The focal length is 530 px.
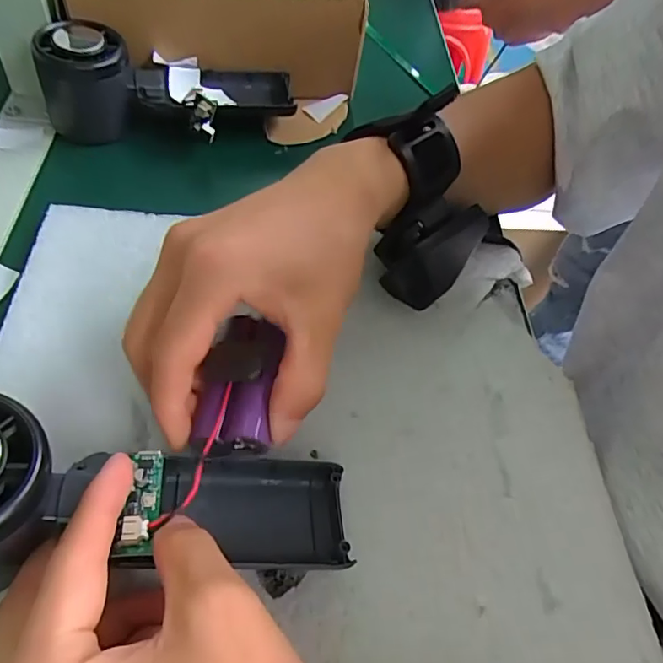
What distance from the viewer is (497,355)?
0.926 feet

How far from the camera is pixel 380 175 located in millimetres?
238

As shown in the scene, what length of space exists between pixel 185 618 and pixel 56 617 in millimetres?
32

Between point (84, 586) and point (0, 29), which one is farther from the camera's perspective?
point (0, 29)

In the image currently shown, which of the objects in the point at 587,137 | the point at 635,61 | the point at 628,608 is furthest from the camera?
the point at 587,137

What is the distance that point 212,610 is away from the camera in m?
0.13

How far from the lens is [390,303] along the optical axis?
284 mm

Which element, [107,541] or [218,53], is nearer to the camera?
[107,541]

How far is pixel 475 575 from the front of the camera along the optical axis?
0.21 metres

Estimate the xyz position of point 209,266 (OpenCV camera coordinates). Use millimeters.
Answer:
(-44, -23, 185)

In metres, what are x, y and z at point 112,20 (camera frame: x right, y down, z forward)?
(-0.146, -0.207, 0.348)

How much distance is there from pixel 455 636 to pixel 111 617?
12.5 cm

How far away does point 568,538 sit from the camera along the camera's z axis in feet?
0.74

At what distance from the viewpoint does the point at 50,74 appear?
1.023ft

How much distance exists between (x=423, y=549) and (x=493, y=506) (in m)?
0.04

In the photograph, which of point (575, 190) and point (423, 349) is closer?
point (423, 349)

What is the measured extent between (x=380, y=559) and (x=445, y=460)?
2.15 inches

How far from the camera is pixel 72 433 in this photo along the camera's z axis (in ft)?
0.73

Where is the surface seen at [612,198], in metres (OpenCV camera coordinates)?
(0.164, -0.078, 0.327)

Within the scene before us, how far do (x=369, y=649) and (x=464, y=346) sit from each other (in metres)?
0.15

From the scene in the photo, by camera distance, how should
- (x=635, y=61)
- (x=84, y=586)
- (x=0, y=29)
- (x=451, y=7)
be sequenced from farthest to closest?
1. (x=451, y=7)
2. (x=0, y=29)
3. (x=635, y=61)
4. (x=84, y=586)

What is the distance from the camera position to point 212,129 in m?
0.34

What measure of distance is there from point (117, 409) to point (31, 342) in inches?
2.20
